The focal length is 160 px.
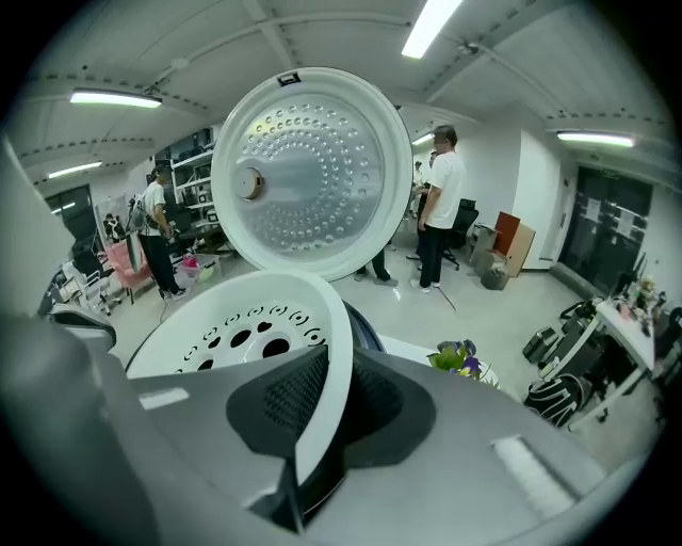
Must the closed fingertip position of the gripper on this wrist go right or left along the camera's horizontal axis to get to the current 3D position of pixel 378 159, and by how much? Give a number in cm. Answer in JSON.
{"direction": "right", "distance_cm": 4.9}

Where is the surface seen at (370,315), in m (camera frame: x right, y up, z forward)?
(0.303, -0.440, 1.473)

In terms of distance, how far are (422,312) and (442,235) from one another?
849mm

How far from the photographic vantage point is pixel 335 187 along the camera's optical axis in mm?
170

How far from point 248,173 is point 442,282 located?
2.325m

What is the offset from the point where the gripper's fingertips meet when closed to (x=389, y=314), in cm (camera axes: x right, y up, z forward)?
(50.0, -38.5, 137.5)

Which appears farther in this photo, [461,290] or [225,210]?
[461,290]

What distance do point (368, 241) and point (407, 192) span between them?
0.065 m

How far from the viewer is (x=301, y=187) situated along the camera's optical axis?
0.178m

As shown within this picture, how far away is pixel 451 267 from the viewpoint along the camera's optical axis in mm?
2266

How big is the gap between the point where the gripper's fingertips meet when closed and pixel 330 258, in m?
0.114

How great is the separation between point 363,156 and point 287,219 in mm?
118

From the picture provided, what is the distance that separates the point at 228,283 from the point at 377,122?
0.757 ft

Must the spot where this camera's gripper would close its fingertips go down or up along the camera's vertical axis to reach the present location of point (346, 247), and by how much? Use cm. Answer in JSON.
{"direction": "up", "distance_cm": 7.8}

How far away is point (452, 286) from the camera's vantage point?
184.0cm

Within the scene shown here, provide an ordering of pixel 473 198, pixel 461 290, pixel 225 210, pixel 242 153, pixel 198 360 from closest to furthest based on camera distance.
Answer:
pixel 198 360 < pixel 242 153 < pixel 225 210 < pixel 461 290 < pixel 473 198

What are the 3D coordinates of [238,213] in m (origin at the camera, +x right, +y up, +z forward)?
(-0.148, 0.081, 0.210)

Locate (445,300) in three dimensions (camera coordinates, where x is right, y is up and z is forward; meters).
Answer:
(1.222, -0.360, 1.617)

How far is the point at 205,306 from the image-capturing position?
152 mm

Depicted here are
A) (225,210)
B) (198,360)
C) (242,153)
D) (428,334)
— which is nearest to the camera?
(198,360)

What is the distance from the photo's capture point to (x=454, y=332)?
4.017 feet

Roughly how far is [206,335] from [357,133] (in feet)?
0.915

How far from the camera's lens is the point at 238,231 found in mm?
216

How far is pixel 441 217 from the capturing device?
1.393 metres

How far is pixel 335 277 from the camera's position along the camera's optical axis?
195 mm

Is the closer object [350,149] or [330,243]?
[350,149]

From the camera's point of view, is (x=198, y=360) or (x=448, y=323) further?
(x=448, y=323)
